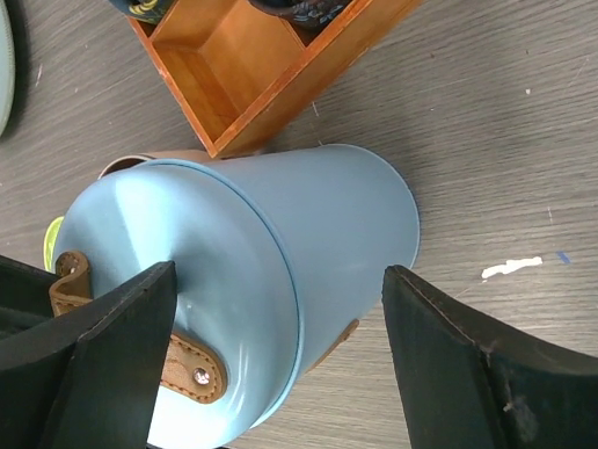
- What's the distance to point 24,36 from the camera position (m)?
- Approximately 0.437 m.
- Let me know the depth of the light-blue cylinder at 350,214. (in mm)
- Roughly 202 mm.
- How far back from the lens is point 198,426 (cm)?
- 15.5 cm from the camera.
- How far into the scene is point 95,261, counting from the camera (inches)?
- Somewhere near 6.5 in.
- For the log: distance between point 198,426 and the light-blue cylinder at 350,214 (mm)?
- 104 mm or so.
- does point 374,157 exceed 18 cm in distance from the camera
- yes
